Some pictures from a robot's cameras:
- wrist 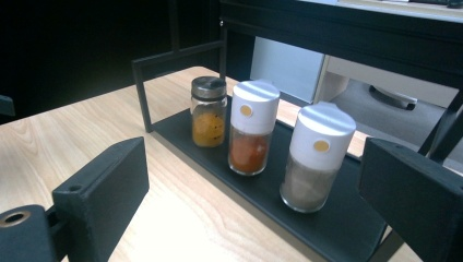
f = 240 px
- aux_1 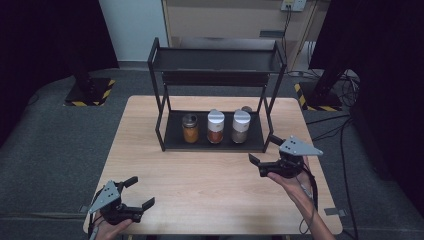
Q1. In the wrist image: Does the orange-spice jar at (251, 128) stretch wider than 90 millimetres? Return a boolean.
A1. False

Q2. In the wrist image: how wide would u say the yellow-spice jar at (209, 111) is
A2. Approx. 58 millimetres

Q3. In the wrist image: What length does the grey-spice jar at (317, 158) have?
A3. Approx. 146 millimetres

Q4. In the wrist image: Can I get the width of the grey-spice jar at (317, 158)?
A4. Approx. 63 millimetres

